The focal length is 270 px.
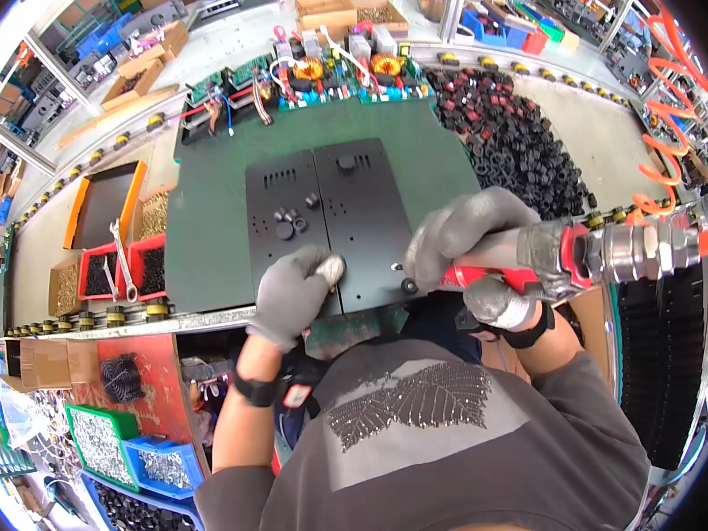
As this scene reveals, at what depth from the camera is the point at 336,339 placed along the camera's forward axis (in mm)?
1075

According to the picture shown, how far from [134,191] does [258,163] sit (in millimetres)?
403

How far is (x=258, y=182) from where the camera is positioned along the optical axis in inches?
16.76

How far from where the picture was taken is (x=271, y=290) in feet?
0.918

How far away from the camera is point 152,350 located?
1.257 ft

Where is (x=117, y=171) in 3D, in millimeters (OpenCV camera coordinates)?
(-735, -298, 568)

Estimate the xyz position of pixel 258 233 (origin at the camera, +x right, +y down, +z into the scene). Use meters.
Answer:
(-0.150, -0.050, 0.406)

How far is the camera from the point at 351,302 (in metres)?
0.383

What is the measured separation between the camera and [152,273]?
471 millimetres

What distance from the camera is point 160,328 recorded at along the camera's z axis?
1.269 ft

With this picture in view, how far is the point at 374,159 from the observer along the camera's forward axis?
433 mm

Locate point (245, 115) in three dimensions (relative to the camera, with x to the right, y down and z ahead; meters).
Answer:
(-0.223, -0.318, 0.476)

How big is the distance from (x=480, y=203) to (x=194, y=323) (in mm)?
442

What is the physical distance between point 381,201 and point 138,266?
51.5 cm

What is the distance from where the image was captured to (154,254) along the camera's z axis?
478mm

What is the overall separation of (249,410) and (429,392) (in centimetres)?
19.9
